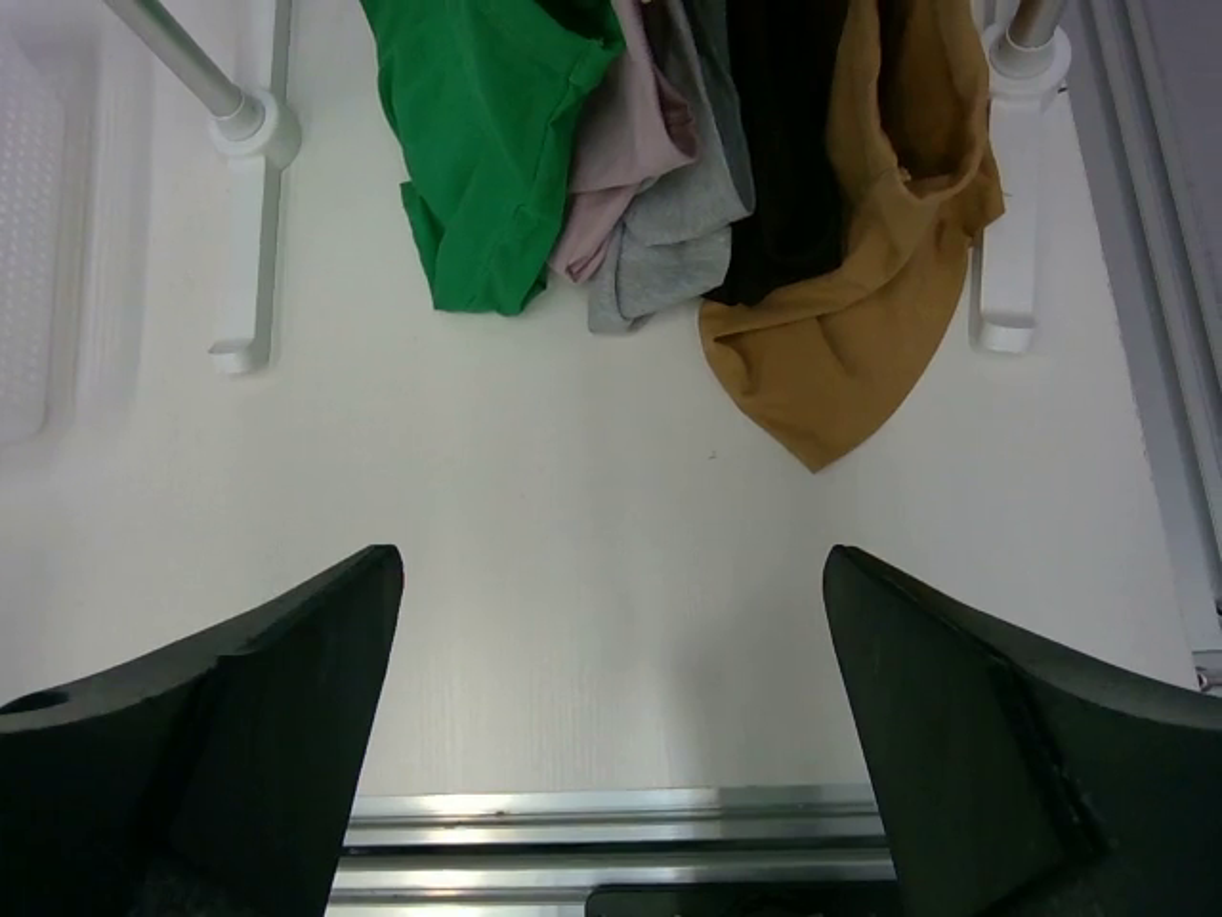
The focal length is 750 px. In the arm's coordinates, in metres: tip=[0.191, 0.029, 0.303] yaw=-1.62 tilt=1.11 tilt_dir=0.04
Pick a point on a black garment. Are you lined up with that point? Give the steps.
Black garment: pixel (783, 42)
Spot straight below the gripper: (702, 616)
Gap right in the image ~ 0.051 m
Gap up in the image ~ 0.224 m
Image right, in the arm's axes = (cos(yaw), sin(yaw)) = (cos(-1.62), sin(-1.62)) = (-0.049, -0.999)
Image up, in the arm's axes = (-sin(yaw), cos(yaw)) = (0.999, -0.049)
Move = gap right * image right + gap up * image up = 0.051 * (-0.049, -0.999) + 0.224 * (0.999, -0.049) = (0.221, -0.062) m
New position = tip + move = (0.191, 0.029) + (0.221, -0.062) = (0.412, -0.033) m
Distance to move = sqrt(0.221**2 + (-0.062)**2) = 0.230 m
Lined up (within 0.02 m)? 0.230 >= 0.02, so no
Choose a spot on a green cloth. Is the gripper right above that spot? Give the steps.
Green cloth: pixel (485, 81)
Spot straight below the gripper: (702, 616)
Gap right in the image ~ -0.078 m
Gap up in the image ~ 0.228 m
Image right, in the arm's axes = (cos(yaw), sin(yaw)) = (cos(-1.62), sin(-1.62)) = (-0.049, -0.999)
Image up, in the arm's axes = (-sin(yaw), cos(yaw)) = (0.999, -0.049)
Move = gap right * image right + gap up * image up = -0.078 * (-0.049, -0.999) + 0.228 * (0.999, -0.049) = (0.232, 0.067) m
New position = tip + move = (0.191, 0.029) + (0.232, 0.067) = (0.423, 0.096) m
Distance to move = sqrt(0.232**2 + 0.067**2) = 0.241 m
Lined up (within 0.02 m)? 0.241 >= 0.02, so no
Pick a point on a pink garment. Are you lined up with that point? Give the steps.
Pink garment: pixel (638, 125)
Spot straight below the gripper: (702, 616)
Gap right in the image ~ -0.011 m
Gap up in the image ~ 0.204 m
Image right, in the arm's axes = (cos(yaw), sin(yaw)) = (cos(-1.62), sin(-1.62)) = (-0.049, -0.999)
Image up, in the arm's axes = (-sin(yaw), cos(yaw)) = (0.999, -0.049)
Move = gap right * image right + gap up * image up = -0.011 * (-0.049, -0.999) + 0.204 * (0.999, -0.049) = (0.204, 0.001) m
New position = tip + move = (0.191, 0.029) + (0.204, 0.001) = (0.395, 0.030) m
Distance to move = sqrt(0.204**2 + 0.001**2) = 0.204 m
Lined up (within 0.02 m)? 0.204 >= 0.02, so no
